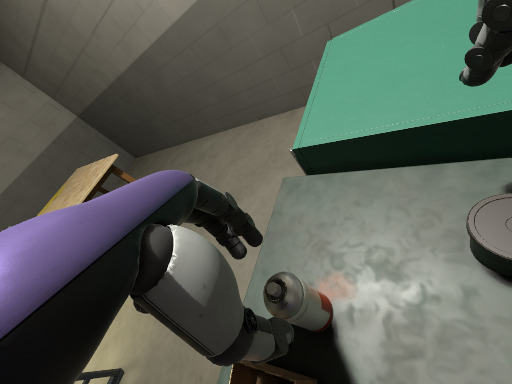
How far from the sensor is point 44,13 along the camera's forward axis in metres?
2.335

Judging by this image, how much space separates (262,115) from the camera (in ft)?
8.427

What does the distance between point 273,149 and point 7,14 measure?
3468 mm

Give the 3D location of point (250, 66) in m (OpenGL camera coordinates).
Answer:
(-0.053, 1.202, -2.087)

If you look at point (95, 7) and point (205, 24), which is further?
point (95, 7)

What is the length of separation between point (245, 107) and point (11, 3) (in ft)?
9.017

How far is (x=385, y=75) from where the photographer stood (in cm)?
51.9

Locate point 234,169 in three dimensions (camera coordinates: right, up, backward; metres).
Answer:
(-0.232, 0.243, -2.350)

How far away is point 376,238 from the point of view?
40.7 centimetres

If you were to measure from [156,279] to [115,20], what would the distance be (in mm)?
2970

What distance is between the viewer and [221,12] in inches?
69.55

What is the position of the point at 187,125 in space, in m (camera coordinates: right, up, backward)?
(-1.009, 0.980, -3.210)

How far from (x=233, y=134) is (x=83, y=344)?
287.2 cm

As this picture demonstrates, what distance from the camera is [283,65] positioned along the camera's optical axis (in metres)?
1.974

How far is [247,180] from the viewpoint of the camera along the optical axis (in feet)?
6.931

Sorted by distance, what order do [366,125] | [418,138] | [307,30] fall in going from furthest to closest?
[307,30], [366,125], [418,138]

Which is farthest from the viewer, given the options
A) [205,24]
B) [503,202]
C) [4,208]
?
[4,208]

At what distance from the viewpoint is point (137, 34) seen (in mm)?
2188

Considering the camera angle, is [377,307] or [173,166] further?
[173,166]

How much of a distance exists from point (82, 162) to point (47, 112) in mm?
946

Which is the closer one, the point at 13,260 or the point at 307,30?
the point at 13,260

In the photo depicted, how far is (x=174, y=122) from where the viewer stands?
3251 millimetres

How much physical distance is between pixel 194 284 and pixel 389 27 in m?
0.830
